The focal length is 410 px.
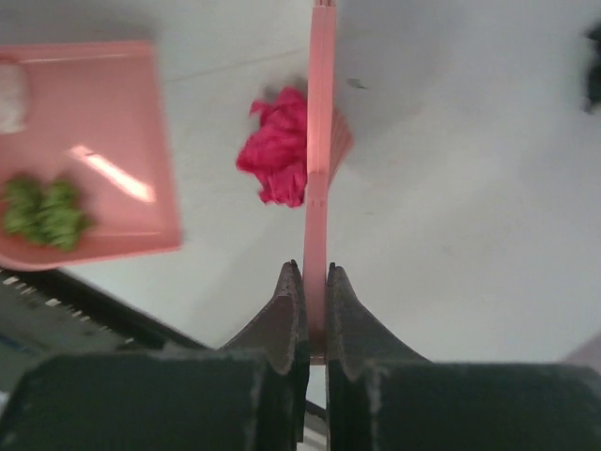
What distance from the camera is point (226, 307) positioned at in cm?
35.0

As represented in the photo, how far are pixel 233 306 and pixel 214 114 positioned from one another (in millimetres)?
163

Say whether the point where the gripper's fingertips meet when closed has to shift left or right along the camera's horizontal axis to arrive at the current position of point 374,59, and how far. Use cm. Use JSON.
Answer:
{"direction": "right", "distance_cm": 4.1}

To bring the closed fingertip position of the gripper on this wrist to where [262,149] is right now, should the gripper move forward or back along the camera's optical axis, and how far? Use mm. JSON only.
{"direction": "forward", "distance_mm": 111}

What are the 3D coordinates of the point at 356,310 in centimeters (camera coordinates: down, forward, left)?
(2.1, 9.9, -1.4)

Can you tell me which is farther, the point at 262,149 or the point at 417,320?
the point at 417,320

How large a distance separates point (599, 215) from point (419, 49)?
21.7 centimetres

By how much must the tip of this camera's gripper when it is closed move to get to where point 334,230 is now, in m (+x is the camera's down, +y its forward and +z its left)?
(-0.013, 0.171, -0.021)

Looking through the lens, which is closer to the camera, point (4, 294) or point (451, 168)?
point (451, 168)

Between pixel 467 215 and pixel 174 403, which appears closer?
pixel 174 403

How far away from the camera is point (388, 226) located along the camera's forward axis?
1.053ft

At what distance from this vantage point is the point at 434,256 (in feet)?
1.107

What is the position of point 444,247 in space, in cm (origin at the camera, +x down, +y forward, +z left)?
(1.8, 33.4, -12.1)

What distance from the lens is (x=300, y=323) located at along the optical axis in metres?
0.091

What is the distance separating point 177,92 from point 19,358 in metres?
0.271

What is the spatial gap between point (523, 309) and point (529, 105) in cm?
19.5

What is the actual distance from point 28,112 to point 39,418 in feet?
0.954

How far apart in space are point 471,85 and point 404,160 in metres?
0.068

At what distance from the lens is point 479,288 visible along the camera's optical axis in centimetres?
35.6

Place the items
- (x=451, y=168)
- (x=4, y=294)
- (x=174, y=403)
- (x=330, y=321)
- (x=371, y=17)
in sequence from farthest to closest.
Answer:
(x=4, y=294) → (x=451, y=168) → (x=371, y=17) → (x=330, y=321) → (x=174, y=403)

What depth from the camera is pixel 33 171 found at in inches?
10.99

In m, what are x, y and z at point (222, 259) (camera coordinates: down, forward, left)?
(0.027, 0.327, 0.062)

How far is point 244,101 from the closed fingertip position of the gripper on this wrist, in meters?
0.162

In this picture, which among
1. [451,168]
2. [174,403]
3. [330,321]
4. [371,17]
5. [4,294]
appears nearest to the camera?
[174,403]

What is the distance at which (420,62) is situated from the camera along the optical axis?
0.263m

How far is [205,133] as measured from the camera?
27.9cm

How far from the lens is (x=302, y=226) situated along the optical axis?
12.47 inches
